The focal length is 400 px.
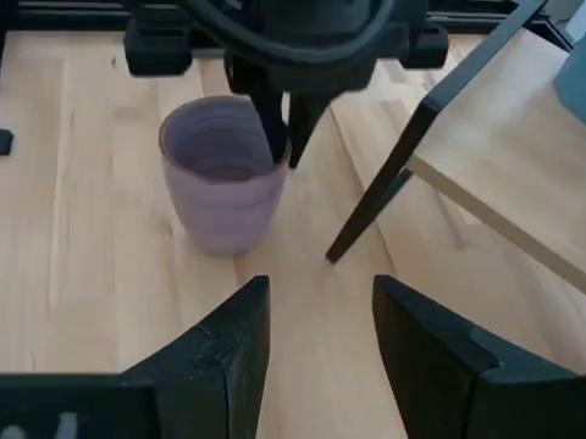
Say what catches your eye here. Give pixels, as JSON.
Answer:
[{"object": "pale purple ribbed mug", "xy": [221, 171]}]

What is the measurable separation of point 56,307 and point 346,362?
21.7 cm

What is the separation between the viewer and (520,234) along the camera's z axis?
21.0 centimetres

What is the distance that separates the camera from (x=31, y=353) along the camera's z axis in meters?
0.26

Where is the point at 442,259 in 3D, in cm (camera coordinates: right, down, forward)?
(13.8, 3.7, 36.7)

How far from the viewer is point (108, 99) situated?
0.40 metres

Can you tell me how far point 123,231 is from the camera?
32.5 cm

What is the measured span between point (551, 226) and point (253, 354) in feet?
0.66

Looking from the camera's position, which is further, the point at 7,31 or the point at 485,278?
the point at 7,31

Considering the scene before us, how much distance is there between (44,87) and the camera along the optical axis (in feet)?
1.29

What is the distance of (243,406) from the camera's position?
71 mm

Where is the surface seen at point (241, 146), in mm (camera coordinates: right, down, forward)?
(-38, -53, 293)

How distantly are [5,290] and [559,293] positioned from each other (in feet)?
1.53

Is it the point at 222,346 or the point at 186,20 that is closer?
the point at 222,346

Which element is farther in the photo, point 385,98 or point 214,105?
point 385,98

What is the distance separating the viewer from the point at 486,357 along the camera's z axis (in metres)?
0.06

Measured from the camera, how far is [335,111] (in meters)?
0.45

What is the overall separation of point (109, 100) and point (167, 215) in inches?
5.98
